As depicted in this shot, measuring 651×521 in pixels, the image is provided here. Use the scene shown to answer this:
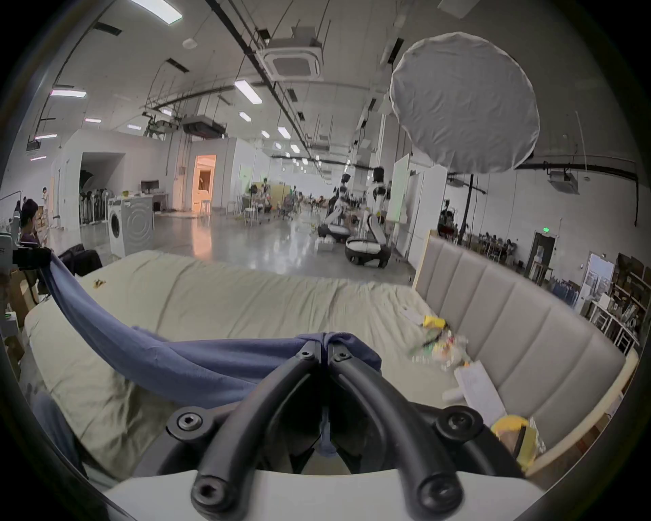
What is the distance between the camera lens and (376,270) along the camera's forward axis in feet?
9.269

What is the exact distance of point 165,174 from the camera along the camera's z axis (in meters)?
5.137

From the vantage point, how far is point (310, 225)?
568.4cm

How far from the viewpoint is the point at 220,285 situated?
822 mm

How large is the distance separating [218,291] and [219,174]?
6.948 metres

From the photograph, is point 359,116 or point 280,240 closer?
point 280,240

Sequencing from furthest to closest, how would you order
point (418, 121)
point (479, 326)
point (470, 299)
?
point (418, 121)
point (470, 299)
point (479, 326)

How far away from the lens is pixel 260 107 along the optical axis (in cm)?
530.1

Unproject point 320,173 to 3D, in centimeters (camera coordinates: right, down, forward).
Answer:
(-17.7, -327.5, 670.8)

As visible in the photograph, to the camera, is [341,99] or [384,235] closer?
[384,235]

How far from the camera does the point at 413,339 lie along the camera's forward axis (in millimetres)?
629

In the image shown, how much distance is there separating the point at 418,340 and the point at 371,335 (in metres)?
0.182

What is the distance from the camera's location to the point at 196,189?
594.2 centimetres

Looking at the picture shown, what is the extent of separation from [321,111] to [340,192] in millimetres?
4811

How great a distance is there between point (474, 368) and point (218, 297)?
0.975 meters

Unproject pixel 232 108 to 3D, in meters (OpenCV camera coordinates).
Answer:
(-3.557, -5.839, 5.265)

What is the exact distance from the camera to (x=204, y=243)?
3.091 m

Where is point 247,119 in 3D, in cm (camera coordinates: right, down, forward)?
(-306.8, -553.6, 580.4)

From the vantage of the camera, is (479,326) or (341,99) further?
(341,99)

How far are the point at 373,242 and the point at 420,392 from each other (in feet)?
8.832

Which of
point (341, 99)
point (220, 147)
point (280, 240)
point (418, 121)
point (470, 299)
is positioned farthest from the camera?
point (220, 147)

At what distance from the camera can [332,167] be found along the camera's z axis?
6802mm

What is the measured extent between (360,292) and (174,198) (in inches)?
308.36
